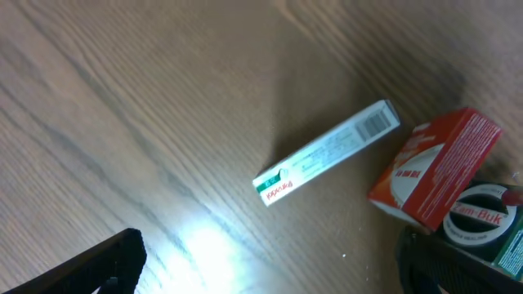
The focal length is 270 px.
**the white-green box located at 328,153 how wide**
Looks like 2.4 centimeters.

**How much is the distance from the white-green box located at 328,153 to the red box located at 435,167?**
It comes to 7.2 centimeters.

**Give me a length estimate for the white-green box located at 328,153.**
That's around 12.2 centimeters.

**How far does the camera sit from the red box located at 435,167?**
Depth: 17.8 centimeters.

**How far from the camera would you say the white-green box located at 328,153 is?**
Close to 20.2 centimeters.

